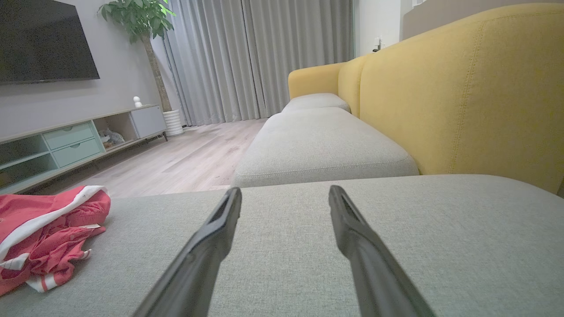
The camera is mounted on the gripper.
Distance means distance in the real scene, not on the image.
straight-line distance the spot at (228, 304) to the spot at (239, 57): 3.81 metres.
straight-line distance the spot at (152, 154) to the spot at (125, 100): 0.95 metres.
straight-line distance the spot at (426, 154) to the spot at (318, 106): 1.24 metres.
